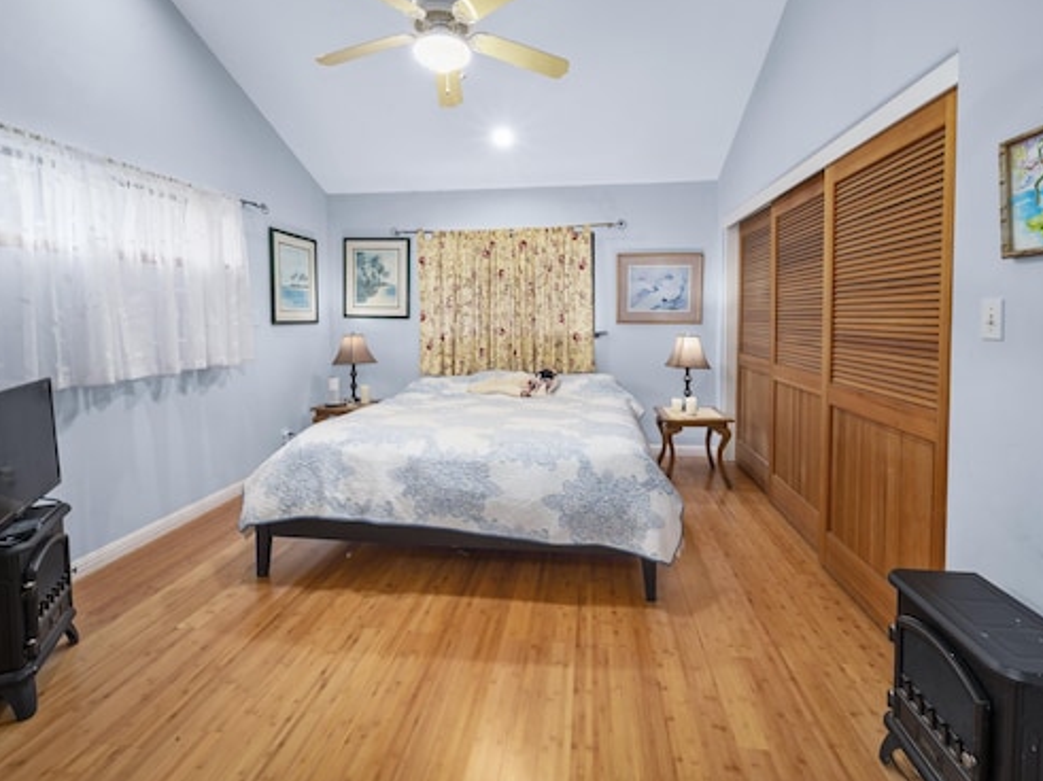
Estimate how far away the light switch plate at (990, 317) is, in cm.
143.4
